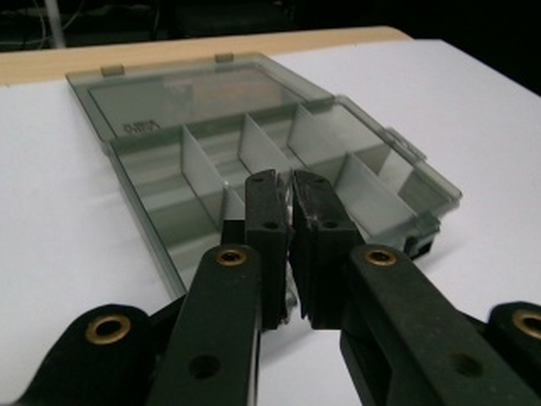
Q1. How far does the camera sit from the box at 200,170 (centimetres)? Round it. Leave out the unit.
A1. 24

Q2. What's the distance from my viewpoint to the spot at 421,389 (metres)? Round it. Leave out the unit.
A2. 0.05

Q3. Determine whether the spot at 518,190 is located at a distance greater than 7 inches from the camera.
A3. Yes.

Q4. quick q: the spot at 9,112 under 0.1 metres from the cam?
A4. No.

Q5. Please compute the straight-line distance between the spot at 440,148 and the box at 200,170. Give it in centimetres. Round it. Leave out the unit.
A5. 25

